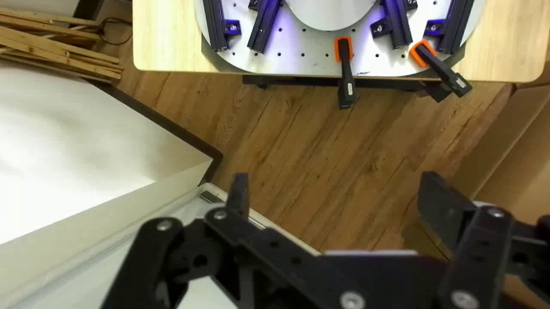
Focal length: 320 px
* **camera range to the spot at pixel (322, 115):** 52 in
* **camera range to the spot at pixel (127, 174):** 34 in
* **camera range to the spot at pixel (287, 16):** 16 in
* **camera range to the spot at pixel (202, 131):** 56 in
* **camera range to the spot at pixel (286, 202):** 55 in
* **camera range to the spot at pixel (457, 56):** 16 in
